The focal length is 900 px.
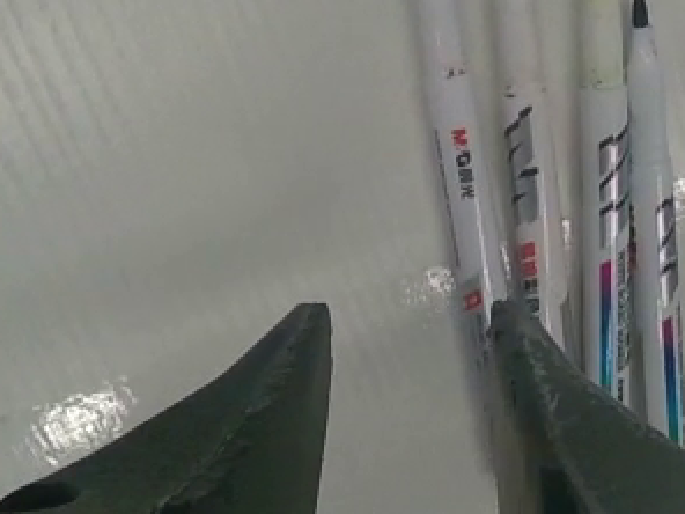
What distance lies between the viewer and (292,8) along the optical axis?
177 millimetres

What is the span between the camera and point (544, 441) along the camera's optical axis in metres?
0.09

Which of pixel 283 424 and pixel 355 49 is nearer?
pixel 283 424

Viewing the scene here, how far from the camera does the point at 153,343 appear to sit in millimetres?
200

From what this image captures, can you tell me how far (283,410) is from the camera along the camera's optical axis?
11.3cm

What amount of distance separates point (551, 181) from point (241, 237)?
6.7 centimetres

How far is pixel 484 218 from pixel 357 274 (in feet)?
0.10

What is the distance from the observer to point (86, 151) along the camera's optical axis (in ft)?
0.61

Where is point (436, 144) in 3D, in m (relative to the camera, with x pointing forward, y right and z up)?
(0.189, 0.020, 0.024)

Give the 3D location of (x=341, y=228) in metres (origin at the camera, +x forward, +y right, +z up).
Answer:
(0.194, 0.000, 0.006)

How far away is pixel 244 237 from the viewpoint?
0.634ft

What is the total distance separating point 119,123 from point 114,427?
67 millimetres

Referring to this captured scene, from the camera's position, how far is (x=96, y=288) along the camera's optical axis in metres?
0.20

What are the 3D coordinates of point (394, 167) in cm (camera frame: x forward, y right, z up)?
(19.0, 1.1, 1.9)

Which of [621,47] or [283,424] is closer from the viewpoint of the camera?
[283,424]

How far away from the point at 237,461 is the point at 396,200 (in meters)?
0.11

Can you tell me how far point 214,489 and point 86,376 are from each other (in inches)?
4.95

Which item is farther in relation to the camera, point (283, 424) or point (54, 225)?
point (54, 225)

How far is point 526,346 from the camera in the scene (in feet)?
0.41

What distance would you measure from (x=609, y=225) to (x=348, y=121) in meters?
0.06

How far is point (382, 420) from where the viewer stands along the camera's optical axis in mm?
210
